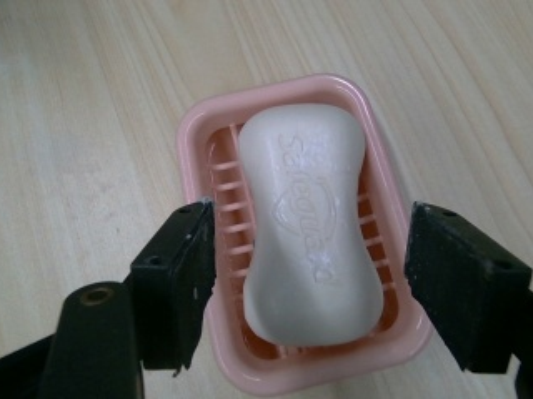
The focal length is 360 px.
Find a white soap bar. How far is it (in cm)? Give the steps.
Position in the image: (312, 285)
Endpoints: (307, 104), (314, 344)
Span in pixels = sqrt((314 - 307)^2 + (344 - 104)^2) = 240 px
Physical span ≈ 8.8 cm
Distance from the camera = focal length * physical span / span in pixels = 360 * 8.8 / 240 = 13.2 cm
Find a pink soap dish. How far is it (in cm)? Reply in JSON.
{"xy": [267, 369], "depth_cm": 13.1}
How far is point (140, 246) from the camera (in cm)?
17.4
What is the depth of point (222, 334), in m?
0.133
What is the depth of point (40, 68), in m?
0.199
